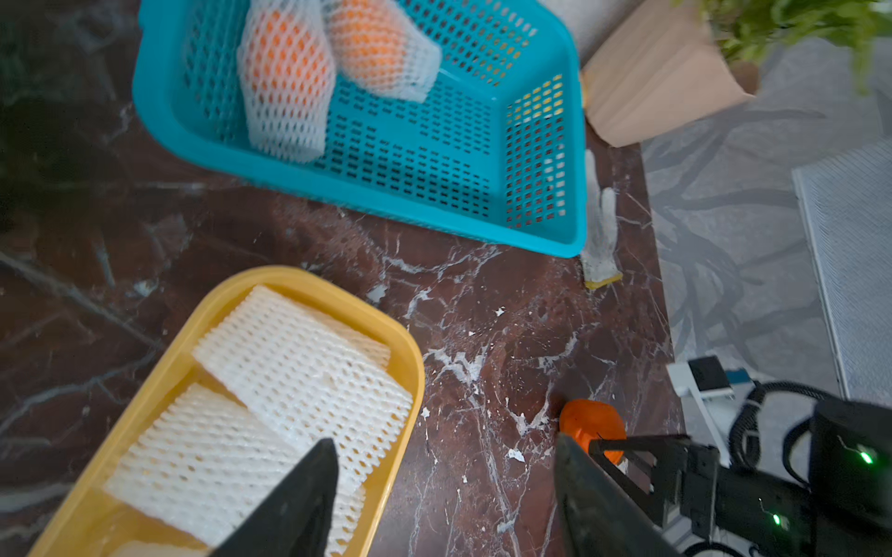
**Question:** The yellow tray near 94,523 stays put; to reach it, must the blue basket near 468,163 move farther from the camera or closer to it? Return JSON.
**Answer:** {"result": "closer"}

**Question:** With the blue basket near 468,163 as reference, answer right or left: where is the yellow tray near 94,523 in the image? Return JSON.
**Answer:** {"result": "left"}

**Question:** Retreating from the blue basket near 468,163: gripper down or up in the image? Return JSON.
**Answer:** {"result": "down"}

